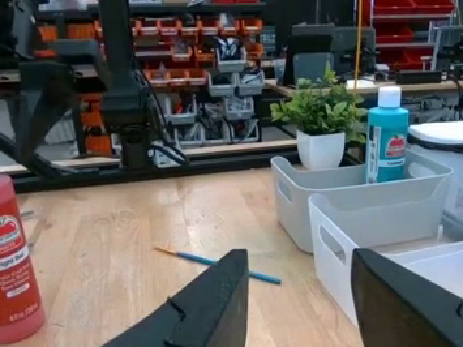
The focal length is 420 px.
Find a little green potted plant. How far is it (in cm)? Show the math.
Location: (324, 111)
Edges: (296, 89), (344, 145)
Apparent size = sqrt((344 - 296)^2 + (145 - 89)^2) = 74 px
True size: about 12.9 cm
Depth = focal length * true size / apparent size = 420 * 12.9 / 74 = 73.2 cm
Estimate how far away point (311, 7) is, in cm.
497.4
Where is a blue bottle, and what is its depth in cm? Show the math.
Location: (388, 116)
Edges: (368, 134), (406, 136)
Apparent size = sqrt((406 - 368)^2 + (136 - 134)^2) = 38 px
True size: about 4.6 cm
Depth = focal length * true size / apparent size = 420 * 4.6 / 38 = 50.8 cm
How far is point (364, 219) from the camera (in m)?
0.457
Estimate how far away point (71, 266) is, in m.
0.469
